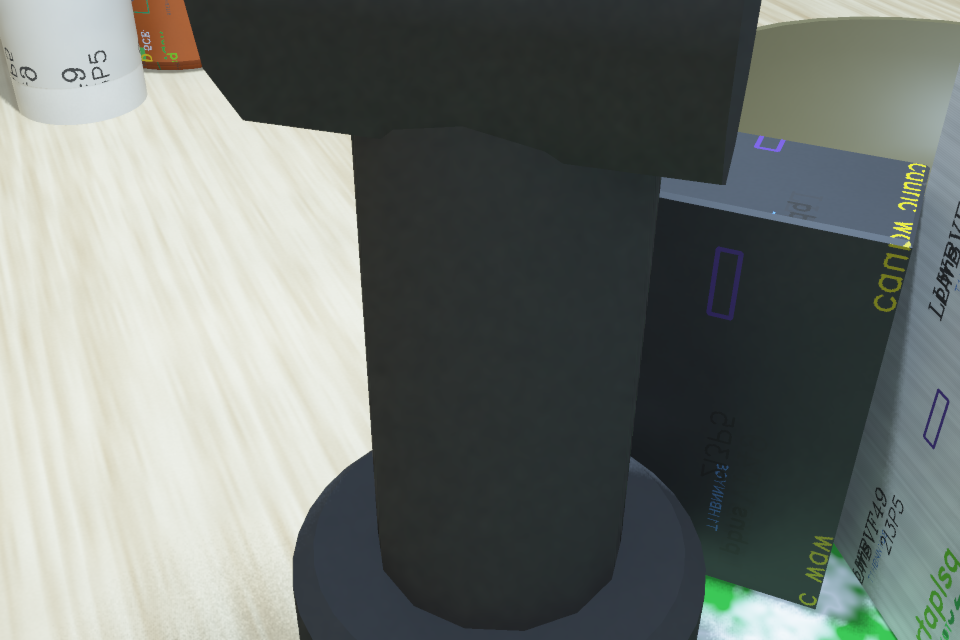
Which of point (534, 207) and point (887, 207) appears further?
point (887, 207)

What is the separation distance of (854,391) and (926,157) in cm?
22.0

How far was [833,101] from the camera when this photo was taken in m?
0.385

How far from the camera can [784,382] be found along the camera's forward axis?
19.5cm

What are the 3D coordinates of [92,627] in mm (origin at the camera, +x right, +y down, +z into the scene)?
(-79, 62, 220)

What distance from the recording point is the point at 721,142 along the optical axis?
0.114 metres

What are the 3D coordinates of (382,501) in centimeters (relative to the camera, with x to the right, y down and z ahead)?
(-1.6, 2.9, 17.3)

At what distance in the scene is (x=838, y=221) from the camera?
17.7 centimetres

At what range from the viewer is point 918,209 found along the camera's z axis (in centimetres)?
18.2

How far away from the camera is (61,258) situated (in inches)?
13.29

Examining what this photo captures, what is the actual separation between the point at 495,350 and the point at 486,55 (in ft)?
0.140

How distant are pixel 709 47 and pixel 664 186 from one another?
83 millimetres

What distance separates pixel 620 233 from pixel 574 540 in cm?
5.3

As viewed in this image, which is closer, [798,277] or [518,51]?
[518,51]

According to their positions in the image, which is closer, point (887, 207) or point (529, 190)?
point (529, 190)

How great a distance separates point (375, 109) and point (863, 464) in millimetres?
140

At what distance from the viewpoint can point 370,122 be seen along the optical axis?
129mm

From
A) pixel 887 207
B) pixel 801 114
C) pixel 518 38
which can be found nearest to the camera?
pixel 518 38

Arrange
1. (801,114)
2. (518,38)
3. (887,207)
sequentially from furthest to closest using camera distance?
(801,114) > (887,207) > (518,38)

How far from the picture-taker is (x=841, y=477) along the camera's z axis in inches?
7.90

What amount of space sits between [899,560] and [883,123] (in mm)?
218

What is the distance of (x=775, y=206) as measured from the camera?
182 millimetres

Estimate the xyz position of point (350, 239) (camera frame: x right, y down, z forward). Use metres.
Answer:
(-0.042, -0.026, 0.348)
